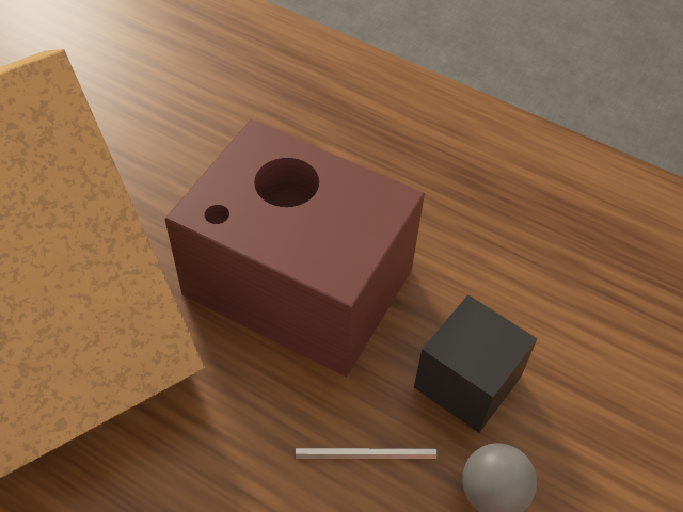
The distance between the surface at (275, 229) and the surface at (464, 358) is 8 cm.
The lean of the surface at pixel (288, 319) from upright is 0°.
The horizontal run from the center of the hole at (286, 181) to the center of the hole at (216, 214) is 3 cm.
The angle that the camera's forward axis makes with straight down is 36°.
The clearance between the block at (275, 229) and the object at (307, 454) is 3 cm.
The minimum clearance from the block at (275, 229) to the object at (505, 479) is 6 cm.
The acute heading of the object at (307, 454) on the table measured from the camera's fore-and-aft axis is 87°.
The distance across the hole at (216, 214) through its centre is 1 cm.
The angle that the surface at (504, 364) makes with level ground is 0°.
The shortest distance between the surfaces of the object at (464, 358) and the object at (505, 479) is 1 cm.
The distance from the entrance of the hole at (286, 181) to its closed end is 2 cm.
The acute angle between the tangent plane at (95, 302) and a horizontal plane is 53°.
